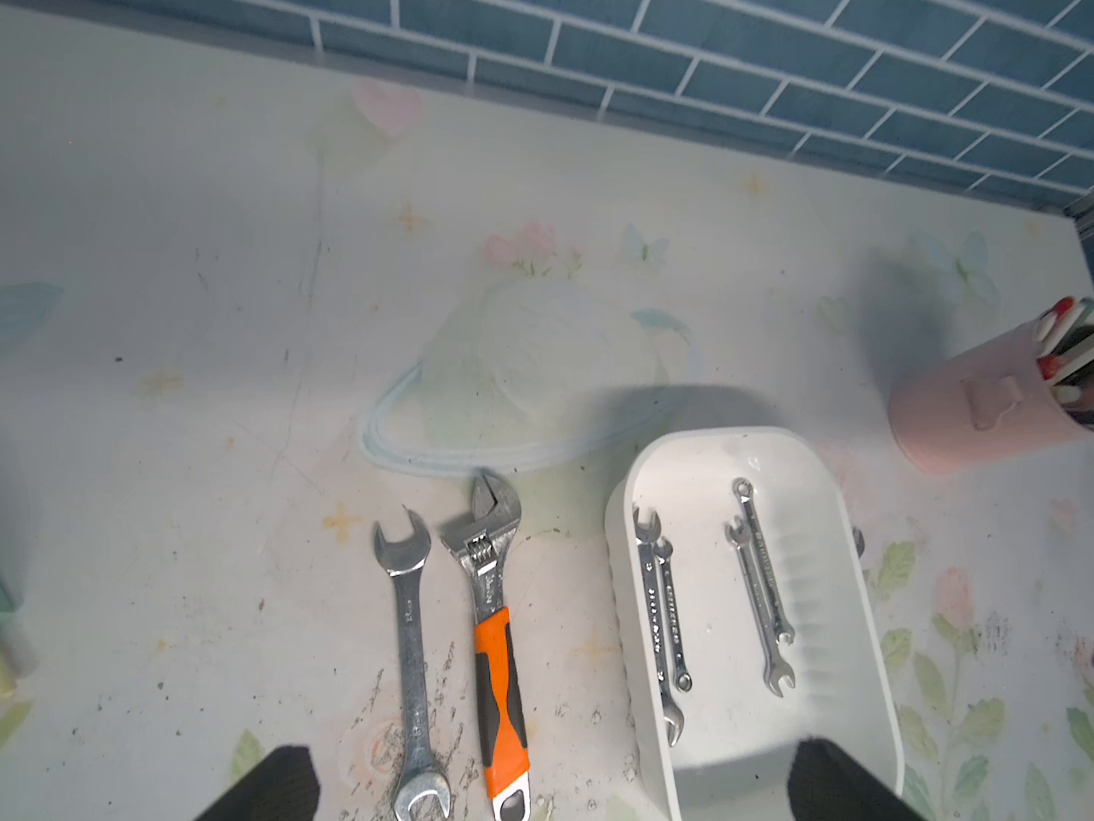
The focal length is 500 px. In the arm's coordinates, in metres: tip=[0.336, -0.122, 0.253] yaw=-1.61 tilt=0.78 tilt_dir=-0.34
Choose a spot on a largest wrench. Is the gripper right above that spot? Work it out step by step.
Largest wrench: at (479, 542)
Where the gripper would land: (444, 652)
Error right in the image ~ 0.019 m
Error up in the image ~ 0.064 m
Image right, in the arm's axes = (cos(yaw), sin(yaw)) = (cos(-1.61), sin(-1.61)) = (-0.039, -0.999)
Image up, in the arm's axes = (-sin(yaw), cos(yaw)) = (0.999, -0.039)
Move = error right * image right + error up * image up = 0.019 * (-0.039, -0.999) + 0.064 * (0.999, -0.039) = (0.063, -0.021) m
Goal = tip + move = (0.336, -0.122) + (0.063, -0.021) = (0.399, -0.143) m
Distance to move = sqrt(0.063**2 + (-0.021)**2) = 0.066 m
Lined up (within 0.02 m)? 0.066 >= 0.02, so no
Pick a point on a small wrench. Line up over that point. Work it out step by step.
Small wrench: at (784, 630)
Where the gripper would land: (444, 652)
Error right in the image ~ 0.253 m
Error up in the image ~ 0.009 m
Image right, in the arm's axes = (cos(yaw), sin(yaw)) = (cos(-1.61), sin(-1.61)) = (-0.039, -0.999)
Image up, in the arm's axes = (-sin(yaw), cos(yaw)) = (0.999, -0.039)
Move = error right * image right + error up * image up = 0.253 * (-0.039, -0.999) + 0.009 * (0.999, -0.039) = (-0.001, -0.253) m
Goal = tip + move = (0.336, -0.122) + (-0.001, -0.253) = (0.335, -0.375) m
Distance to move = sqrt((-0.001)**2 + (-0.253)**2) = 0.253 m
Lined up before the move (within 0.02 m)? 0.253 >= 0.02, so no
